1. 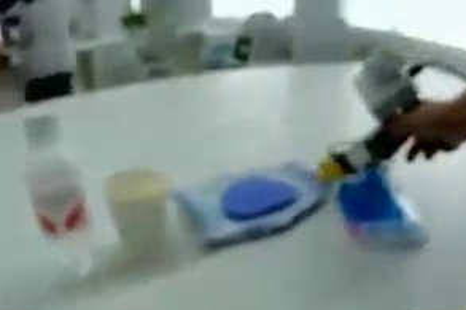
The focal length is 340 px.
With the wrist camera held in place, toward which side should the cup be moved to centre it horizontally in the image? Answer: right
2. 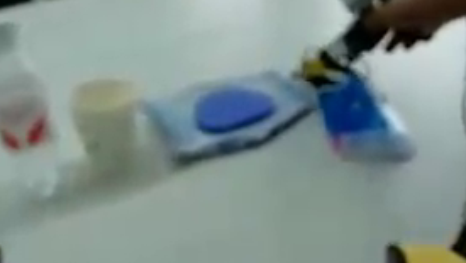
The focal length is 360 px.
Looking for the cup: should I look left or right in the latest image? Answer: left
